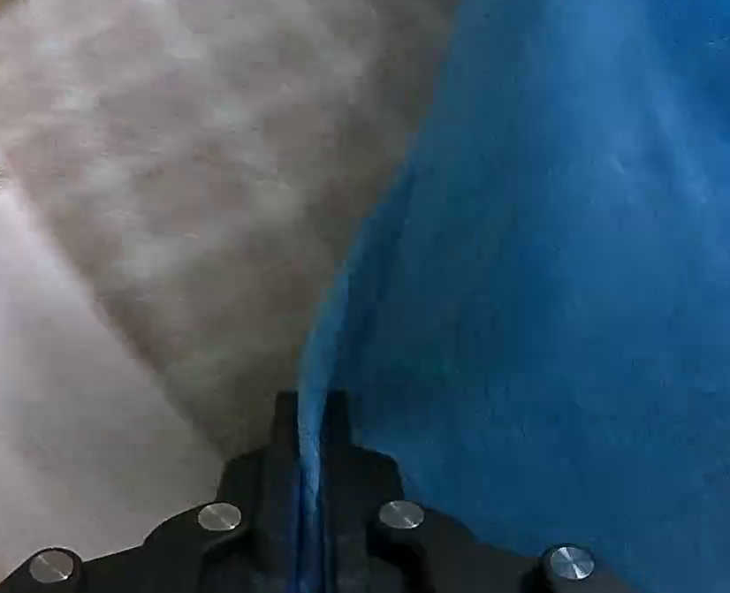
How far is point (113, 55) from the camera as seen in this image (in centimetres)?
19.6

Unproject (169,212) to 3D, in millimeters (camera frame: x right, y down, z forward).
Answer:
(-66, -28, 175)

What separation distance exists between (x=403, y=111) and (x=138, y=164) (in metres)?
0.099

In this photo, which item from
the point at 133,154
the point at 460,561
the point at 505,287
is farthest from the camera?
the point at 133,154

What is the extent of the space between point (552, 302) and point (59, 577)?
0.126 metres

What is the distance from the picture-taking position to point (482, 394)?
138mm

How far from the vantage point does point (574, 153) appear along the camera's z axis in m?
0.140

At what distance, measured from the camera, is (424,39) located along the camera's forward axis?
0.204 metres

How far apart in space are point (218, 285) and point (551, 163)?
106 mm

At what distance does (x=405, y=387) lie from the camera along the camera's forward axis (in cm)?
13.7

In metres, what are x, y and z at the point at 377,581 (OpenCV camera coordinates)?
(0.003, 0.041, 0.071)

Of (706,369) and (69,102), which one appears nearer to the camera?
(706,369)

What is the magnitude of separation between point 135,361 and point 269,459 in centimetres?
8.5

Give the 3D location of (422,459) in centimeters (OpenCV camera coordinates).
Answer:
(1.5, 4.3, 13.8)

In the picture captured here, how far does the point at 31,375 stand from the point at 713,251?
0.225 metres

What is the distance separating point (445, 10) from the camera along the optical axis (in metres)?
0.212

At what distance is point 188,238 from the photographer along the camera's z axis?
172 millimetres

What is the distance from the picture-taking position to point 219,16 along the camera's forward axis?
0.203 meters

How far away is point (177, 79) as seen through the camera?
0.630 feet

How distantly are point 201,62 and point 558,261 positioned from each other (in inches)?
6.06

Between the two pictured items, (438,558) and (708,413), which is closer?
(438,558)

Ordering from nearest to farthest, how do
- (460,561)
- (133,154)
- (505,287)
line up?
(460,561) < (505,287) < (133,154)

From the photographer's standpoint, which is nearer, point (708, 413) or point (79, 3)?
point (708, 413)
